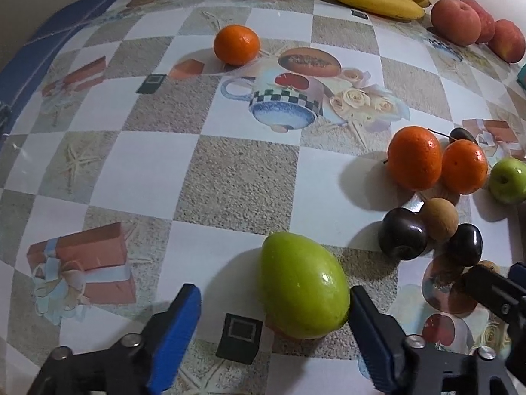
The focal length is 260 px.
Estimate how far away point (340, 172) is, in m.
0.158
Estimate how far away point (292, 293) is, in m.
0.101
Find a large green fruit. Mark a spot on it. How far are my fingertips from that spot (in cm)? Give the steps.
Where the fingertips would meet: pixel (269, 286), depth ~ 13.1 cm
Large green fruit: pixel (305, 290), depth ~ 10.1 cm
Ahead = object depth - fingertip depth = 10.1 - 13.1 = -3.0 cm
Right of the fingertips ~ 1.4 cm
Down from the fingertips ~ -0.6 cm
Straight-line distance = sqrt(ahead**2 + right**2 + down**2) = sqrt((-3.0)**2 + 1.4**2 + (-0.6)**2) = 3.4 cm
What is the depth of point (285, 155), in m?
0.161
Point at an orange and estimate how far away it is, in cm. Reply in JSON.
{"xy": [415, 146], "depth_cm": 12.7}
